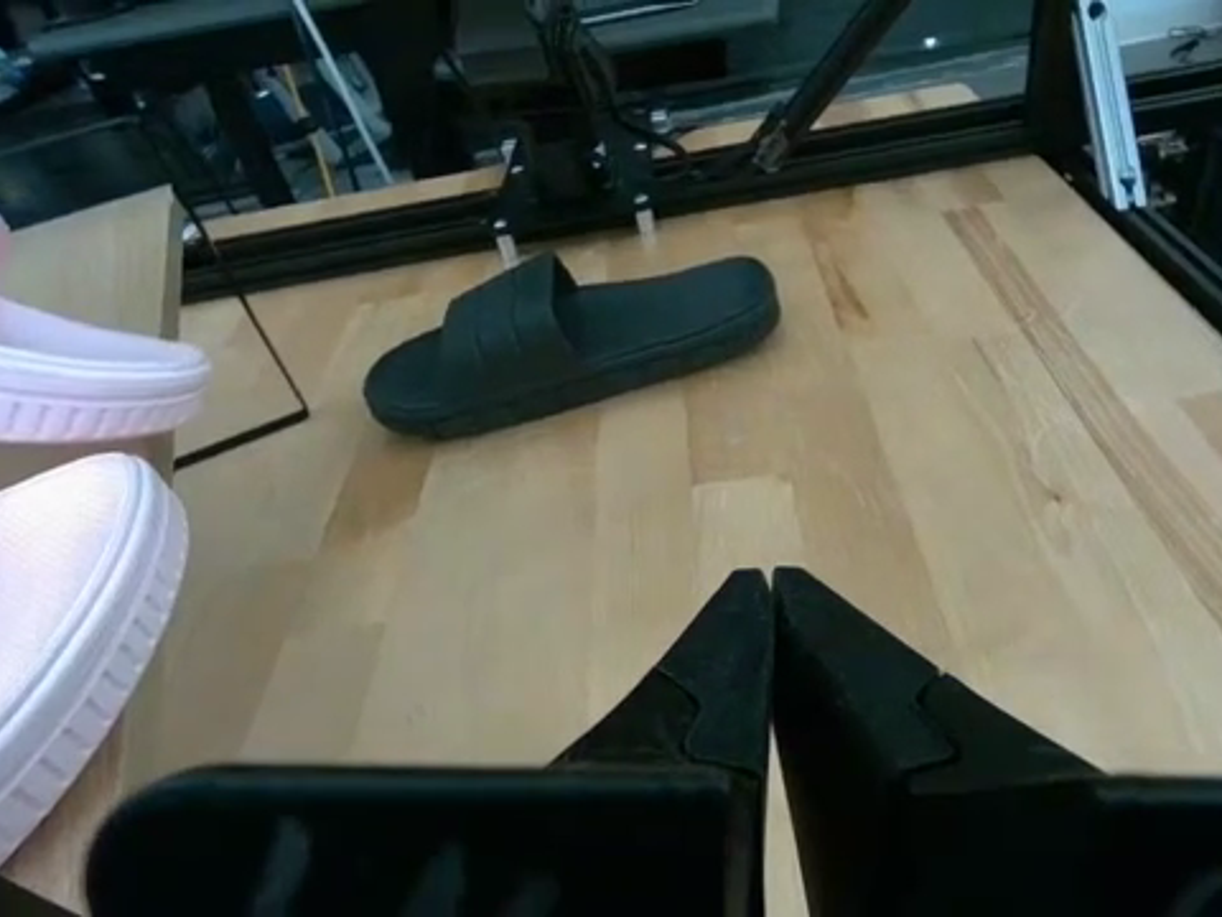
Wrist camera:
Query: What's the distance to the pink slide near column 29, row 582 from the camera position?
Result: 0.161 metres
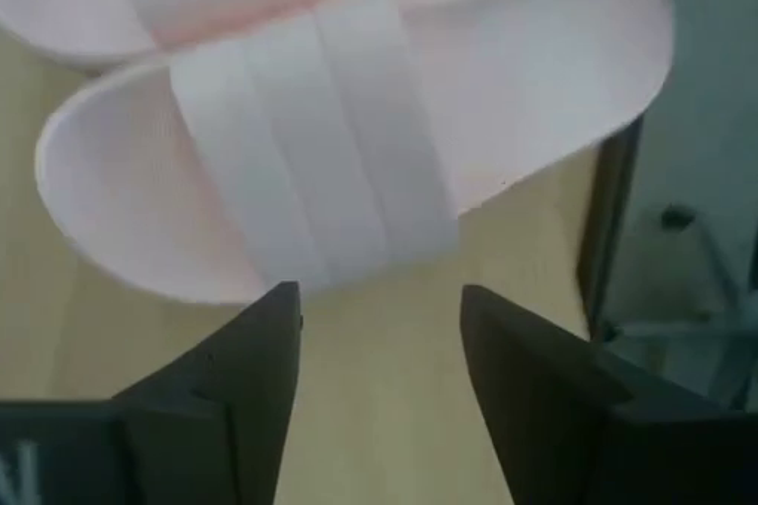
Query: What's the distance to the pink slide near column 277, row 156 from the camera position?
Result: 0.150 metres
